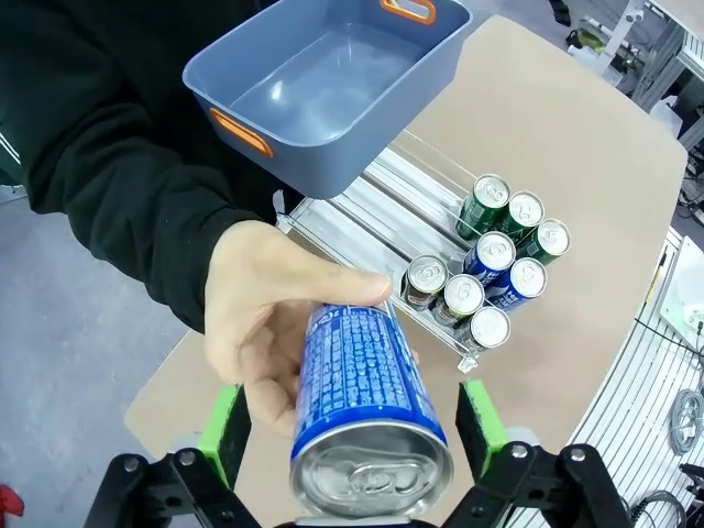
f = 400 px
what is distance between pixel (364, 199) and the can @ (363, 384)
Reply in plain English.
The Euclidean distance from pixel (364, 199) to the can @ (363, 384) measures 21.9in.

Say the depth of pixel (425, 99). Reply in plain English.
The range from the camera to pixel (425, 99) is 15.5in.

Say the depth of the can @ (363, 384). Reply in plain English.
Seen from the camera, the can @ (363, 384) lies at a depth of 4.7in.

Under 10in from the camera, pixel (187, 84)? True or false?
False.

